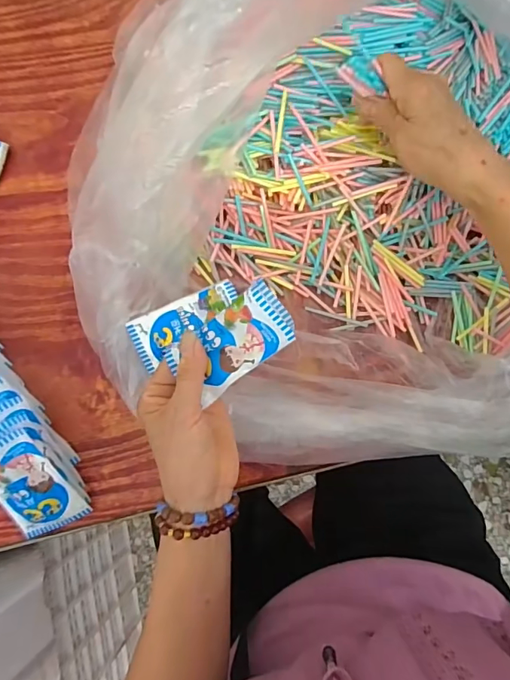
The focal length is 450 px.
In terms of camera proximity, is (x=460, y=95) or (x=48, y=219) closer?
(x=460, y=95)

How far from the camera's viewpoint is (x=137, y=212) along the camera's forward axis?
0.382 m

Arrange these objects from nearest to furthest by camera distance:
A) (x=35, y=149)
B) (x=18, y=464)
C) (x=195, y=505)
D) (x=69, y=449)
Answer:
(x=195, y=505), (x=18, y=464), (x=69, y=449), (x=35, y=149)

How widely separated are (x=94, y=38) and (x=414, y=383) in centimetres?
49.0

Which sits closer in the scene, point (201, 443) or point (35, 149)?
point (201, 443)

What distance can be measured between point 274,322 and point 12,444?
0.249 m

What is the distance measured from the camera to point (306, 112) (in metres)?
0.417

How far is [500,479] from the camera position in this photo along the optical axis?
38.83 inches

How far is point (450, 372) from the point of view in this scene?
15.33 inches

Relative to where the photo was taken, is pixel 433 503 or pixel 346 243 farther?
pixel 433 503

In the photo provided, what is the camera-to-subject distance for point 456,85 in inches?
16.57

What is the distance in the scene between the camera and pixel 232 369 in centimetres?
32.9

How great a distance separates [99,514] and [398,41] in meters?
0.532

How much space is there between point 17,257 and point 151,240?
0.160 m

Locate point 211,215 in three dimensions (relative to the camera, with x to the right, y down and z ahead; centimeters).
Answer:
(-3.8, -11.7, 43.7)

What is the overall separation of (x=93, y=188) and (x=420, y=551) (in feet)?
1.563

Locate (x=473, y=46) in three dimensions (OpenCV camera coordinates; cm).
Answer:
(21.5, -28.5, 43.0)

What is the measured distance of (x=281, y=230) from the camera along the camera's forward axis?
0.438 m

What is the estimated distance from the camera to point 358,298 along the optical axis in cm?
43.0

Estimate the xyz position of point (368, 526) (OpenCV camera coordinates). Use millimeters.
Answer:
(130, 209, 496)

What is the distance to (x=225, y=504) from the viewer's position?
34.3 centimetres

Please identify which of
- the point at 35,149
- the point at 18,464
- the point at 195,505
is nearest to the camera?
the point at 195,505

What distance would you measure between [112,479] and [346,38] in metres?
0.467
